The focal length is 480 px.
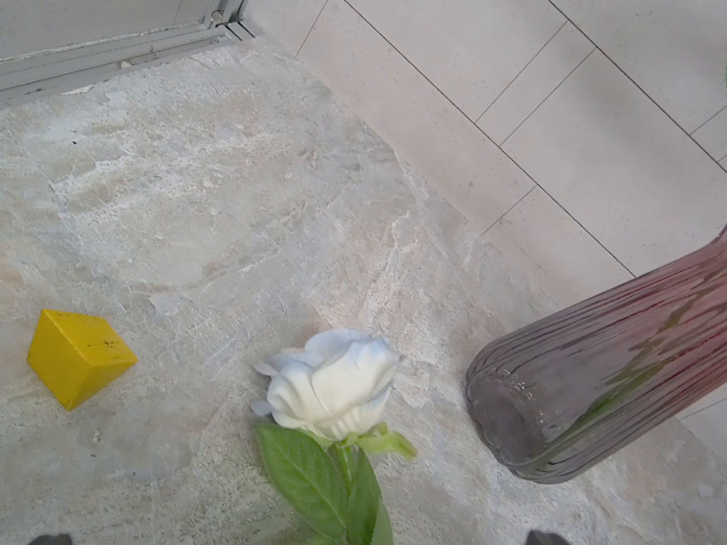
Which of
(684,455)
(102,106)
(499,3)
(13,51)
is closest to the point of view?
(102,106)

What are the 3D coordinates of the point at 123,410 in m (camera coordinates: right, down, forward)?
(-0.110, 0.059, 0.206)

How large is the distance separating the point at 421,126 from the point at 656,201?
0.258 m

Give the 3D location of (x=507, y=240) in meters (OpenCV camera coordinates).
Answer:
(0.163, -0.034, 0.592)

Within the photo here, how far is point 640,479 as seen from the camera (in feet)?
1.487

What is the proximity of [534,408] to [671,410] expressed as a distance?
0.246 ft

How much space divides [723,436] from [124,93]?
28.62 inches

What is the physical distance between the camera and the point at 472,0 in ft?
1.645

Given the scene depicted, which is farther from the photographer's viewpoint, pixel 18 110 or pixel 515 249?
pixel 515 249

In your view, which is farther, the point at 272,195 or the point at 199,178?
the point at 272,195

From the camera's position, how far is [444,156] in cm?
56.6

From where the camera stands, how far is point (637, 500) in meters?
0.431

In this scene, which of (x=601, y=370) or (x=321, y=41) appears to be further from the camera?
(x=321, y=41)

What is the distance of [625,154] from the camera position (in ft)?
1.760

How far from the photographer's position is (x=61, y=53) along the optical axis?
34.8 centimetres

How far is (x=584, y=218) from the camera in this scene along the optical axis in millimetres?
568

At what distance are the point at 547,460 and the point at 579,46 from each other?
14.67 inches

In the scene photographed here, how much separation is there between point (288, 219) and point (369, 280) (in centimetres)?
7.7

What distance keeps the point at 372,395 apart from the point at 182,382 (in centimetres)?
9.9

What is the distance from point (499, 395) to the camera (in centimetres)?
34.8

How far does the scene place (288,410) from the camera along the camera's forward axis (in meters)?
0.243

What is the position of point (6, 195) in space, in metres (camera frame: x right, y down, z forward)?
(-0.186, -0.038, 0.227)

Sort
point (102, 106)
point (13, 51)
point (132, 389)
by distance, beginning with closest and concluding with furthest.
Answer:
1. point (132, 389)
2. point (102, 106)
3. point (13, 51)
